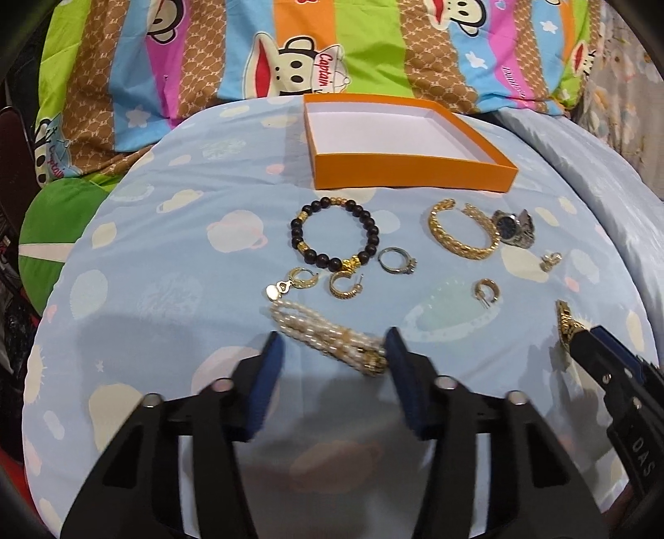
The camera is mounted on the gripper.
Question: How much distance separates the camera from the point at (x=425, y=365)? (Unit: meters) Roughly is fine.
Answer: About 0.09 meters from the camera.

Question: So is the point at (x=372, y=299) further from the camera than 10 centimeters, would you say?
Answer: yes

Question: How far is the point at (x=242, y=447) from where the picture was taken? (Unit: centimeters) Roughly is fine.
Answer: 9 centimeters.

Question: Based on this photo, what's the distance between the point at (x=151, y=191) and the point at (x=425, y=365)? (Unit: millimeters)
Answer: They're about 276 millimeters apart.

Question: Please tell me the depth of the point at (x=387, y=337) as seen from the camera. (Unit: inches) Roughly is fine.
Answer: Depth: 5 inches.

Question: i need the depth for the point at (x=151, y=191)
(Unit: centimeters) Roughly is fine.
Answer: It's 21 centimeters away.

